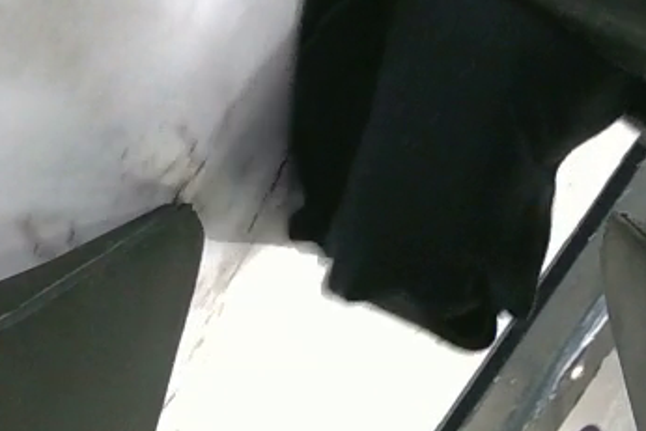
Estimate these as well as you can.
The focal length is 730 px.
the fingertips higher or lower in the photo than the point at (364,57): Lower
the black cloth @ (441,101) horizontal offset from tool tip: Right 1.1 centimetres
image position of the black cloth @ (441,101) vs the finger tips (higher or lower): Higher
